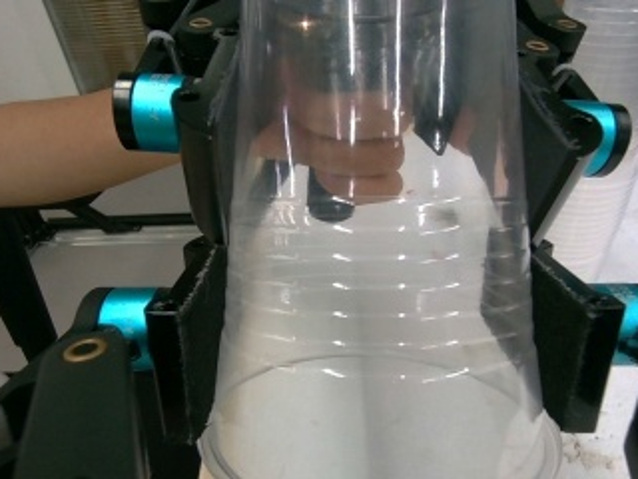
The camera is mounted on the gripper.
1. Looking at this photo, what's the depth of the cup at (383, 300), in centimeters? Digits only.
7.2
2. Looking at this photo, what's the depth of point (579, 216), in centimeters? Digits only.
25.4
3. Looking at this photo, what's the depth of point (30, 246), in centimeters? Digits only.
166.0
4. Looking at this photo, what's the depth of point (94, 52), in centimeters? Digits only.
238.9
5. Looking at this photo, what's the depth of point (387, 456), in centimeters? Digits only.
7.2
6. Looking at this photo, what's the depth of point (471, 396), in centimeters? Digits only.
7.3
